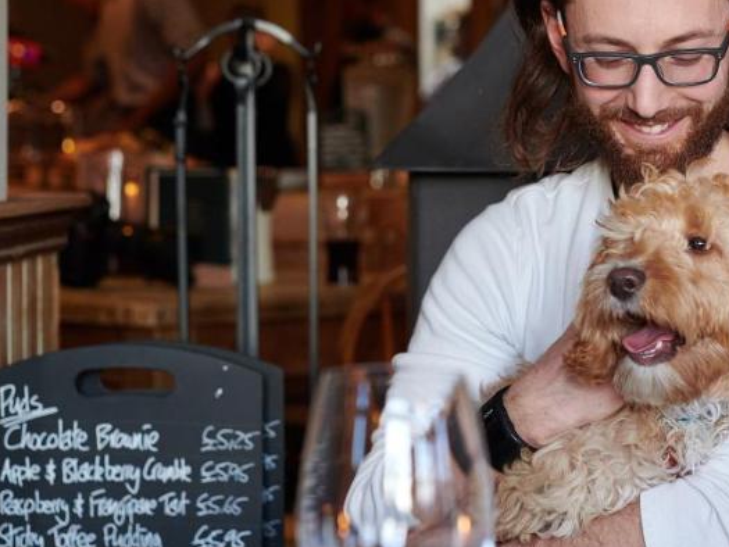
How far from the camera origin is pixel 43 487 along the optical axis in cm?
241

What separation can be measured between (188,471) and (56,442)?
0.60ft

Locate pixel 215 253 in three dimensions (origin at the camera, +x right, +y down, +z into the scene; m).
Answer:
(-0.36, -0.05, 4.35)

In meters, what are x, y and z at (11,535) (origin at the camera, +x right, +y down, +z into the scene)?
(-0.47, 0.35, 2.43)

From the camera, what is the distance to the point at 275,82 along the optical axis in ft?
21.6

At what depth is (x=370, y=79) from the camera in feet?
19.7

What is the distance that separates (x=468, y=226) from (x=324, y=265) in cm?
264

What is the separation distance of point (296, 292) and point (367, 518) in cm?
322

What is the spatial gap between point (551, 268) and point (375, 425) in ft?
3.44

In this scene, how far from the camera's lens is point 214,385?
233 centimetres

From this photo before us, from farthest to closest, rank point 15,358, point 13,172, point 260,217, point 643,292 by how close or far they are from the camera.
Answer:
point 13,172 > point 260,217 > point 15,358 > point 643,292

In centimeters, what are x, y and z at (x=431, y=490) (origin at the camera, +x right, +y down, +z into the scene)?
(4, 12, 100)

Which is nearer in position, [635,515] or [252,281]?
[635,515]

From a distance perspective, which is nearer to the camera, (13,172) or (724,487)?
(724,487)

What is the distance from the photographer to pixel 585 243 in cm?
204

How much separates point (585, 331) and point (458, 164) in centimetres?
91

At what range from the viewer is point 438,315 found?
79.7 inches

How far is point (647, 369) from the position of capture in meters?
1.69

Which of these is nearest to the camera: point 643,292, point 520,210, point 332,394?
point 332,394

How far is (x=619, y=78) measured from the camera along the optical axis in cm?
187

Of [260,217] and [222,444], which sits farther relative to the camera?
[260,217]

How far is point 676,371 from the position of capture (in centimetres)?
168

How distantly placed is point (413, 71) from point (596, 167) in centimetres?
468
